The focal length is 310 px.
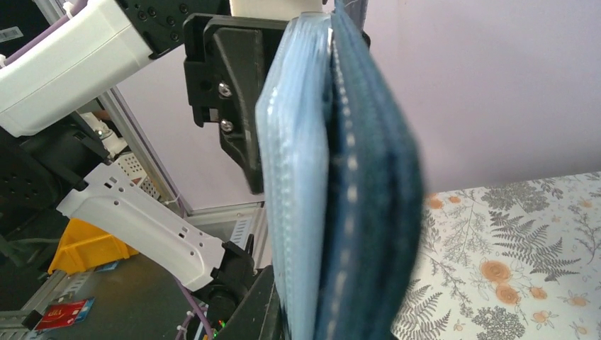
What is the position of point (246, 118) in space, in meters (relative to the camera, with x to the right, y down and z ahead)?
(-0.022, -0.021, 0.119)

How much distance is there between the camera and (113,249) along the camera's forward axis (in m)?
0.681

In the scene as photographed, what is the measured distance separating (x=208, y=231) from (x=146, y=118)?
0.957 ft

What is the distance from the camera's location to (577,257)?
17.99 inches

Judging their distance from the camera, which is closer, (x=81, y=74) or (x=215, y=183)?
(x=81, y=74)

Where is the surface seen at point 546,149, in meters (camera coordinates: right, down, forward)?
(0.490, -0.048, 0.604)

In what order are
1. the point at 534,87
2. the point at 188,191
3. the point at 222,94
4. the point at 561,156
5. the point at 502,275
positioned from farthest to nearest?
the point at 188,191, the point at 561,156, the point at 534,87, the point at 502,275, the point at 222,94

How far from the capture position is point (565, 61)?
512 mm

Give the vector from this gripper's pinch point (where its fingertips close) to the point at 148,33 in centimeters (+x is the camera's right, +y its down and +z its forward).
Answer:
(-11.7, -13.9, 13.2)

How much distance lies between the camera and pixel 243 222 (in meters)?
0.724

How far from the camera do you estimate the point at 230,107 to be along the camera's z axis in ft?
0.540

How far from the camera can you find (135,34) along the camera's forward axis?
0.228m

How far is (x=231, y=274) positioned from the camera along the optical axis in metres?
0.416

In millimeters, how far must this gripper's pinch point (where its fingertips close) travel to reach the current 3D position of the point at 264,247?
564

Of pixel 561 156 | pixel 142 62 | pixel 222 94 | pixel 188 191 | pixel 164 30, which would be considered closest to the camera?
pixel 222 94

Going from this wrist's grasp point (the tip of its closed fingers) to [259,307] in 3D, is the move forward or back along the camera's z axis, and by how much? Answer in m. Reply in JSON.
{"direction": "back", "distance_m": 0.030}

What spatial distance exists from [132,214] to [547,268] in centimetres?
58.7

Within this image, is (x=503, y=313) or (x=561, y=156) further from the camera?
(x=561, y=156)

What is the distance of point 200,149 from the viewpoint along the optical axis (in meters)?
0.690

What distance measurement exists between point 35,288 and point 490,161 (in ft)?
6.810

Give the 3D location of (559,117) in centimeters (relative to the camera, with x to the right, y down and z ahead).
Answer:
(48.5, -10.3, 56.7)

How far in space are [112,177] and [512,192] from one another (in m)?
0.678

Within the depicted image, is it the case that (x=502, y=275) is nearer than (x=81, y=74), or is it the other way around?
(x=81, y=74)

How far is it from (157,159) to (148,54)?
1.720 ft

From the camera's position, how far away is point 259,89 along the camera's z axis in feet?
0.410

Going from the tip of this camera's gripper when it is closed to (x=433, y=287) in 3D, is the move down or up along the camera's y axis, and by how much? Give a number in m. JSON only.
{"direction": "down", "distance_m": 0.147}

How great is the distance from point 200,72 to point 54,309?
0.739 metres
